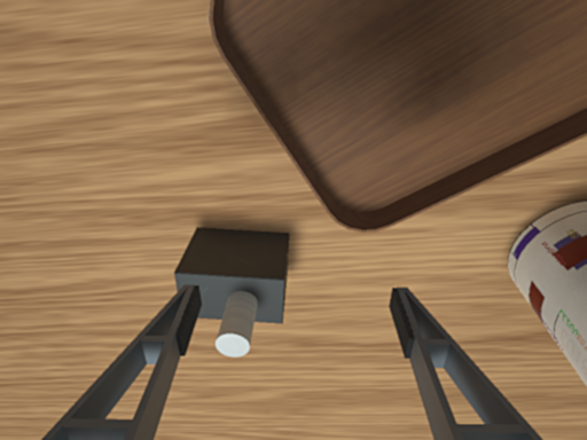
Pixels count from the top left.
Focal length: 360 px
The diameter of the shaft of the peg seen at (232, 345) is 17 millimetres.
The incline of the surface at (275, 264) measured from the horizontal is 90 deg.
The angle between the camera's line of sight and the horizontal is 58 deg.
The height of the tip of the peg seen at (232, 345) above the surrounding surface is 30 millimetres.
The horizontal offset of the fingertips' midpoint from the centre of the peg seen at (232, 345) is 76 millimetres.
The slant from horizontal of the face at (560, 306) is 90 deg.
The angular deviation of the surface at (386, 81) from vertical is 90 deg.
